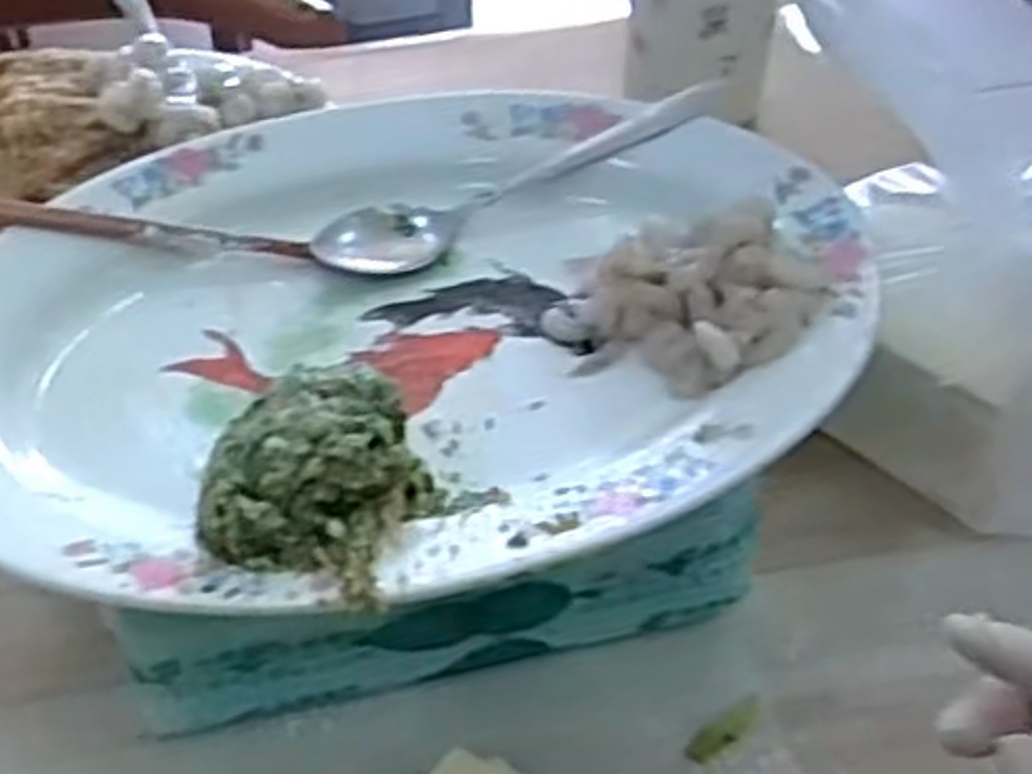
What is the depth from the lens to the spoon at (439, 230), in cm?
50.8
